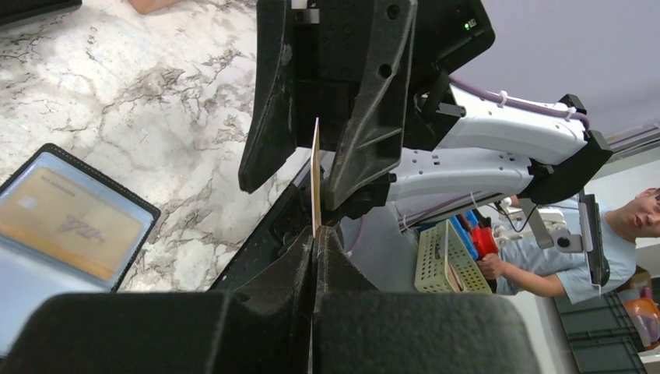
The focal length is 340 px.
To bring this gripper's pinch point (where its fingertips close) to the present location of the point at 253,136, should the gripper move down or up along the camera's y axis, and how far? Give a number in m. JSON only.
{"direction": "up", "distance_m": 0.050}

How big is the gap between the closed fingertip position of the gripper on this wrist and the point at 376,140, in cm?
8.0

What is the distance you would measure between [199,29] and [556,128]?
1.585 feet

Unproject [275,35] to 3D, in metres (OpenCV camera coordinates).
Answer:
(-0.035, -0.095, 0.205)

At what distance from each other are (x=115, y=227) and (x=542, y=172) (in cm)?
48.2

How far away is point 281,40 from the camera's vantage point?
0.666ft

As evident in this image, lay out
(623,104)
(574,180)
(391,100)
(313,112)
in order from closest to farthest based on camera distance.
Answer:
(391,100) → (313,112) → (574,180) → (623,104)

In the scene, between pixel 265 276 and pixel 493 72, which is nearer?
pixel 265 276

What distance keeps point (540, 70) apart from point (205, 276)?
26.55 inches

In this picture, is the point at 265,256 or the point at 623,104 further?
the point at 623,104

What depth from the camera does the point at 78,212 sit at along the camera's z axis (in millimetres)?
263

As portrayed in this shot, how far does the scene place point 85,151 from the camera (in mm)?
293

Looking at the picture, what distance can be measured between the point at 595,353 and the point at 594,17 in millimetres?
2066

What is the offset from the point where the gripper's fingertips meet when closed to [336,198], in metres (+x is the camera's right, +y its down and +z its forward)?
(0.009, -0.015, 0.026)

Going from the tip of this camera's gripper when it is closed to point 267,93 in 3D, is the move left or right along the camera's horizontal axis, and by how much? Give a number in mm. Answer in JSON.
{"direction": "left", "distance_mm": 32}

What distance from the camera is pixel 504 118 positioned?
35.7cm

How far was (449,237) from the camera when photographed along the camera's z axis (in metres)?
0.898

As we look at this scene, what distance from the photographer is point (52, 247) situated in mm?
243

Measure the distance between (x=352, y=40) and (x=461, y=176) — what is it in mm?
295

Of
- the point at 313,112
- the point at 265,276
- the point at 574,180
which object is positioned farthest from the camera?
the point at 574,180

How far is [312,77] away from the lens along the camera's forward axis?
0.230 m

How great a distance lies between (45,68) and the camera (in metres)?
0.291

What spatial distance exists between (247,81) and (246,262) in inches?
11.45

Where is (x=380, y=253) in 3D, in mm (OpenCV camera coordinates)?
(95, 126, 685)

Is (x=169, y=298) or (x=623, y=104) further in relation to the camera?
(x=623, y=104)

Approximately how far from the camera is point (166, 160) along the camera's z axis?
1.179 ft

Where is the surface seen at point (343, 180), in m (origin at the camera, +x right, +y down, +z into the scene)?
(0.005, -0.006, 0.179)
